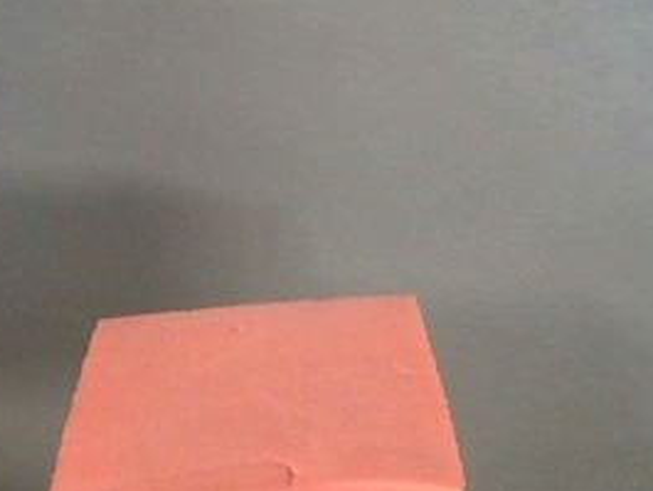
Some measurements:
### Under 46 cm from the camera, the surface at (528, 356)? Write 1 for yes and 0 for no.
1

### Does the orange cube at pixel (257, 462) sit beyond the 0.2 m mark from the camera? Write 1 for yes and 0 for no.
0

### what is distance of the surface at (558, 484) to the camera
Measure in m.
0.329 m

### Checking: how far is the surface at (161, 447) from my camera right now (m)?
0.147 m

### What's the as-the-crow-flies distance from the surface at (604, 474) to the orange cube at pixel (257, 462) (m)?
0.219 m

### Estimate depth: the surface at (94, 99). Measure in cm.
29.2 cm

